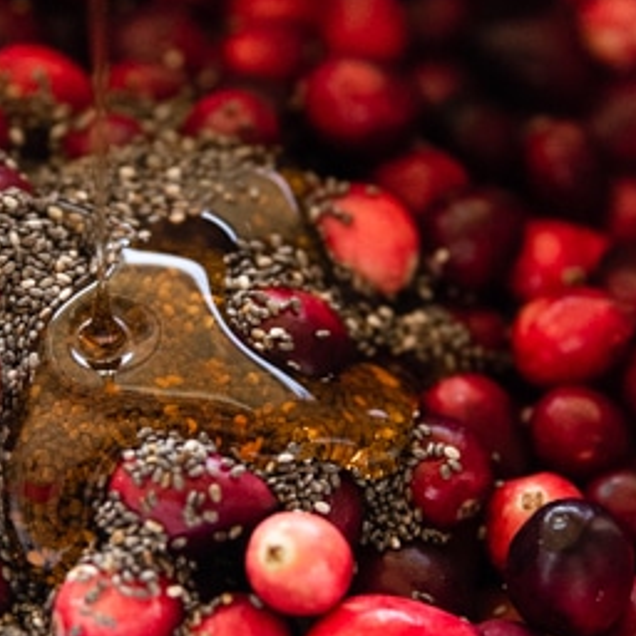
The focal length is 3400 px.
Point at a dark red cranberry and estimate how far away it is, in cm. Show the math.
Pixel: (570, 570)
Edges: (570, 500), (572, 634)
Apparent size = √((572 − 570)² + (634 − 500)²) = 134 px
Real size ≈ 1.5 cm
Distance = focal length × real size ÷ apparent size = 3400 × 1.5 ÷ 134 = 38.1 cm
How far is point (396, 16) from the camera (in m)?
0.48
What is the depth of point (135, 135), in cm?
45.3
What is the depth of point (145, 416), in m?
0.41
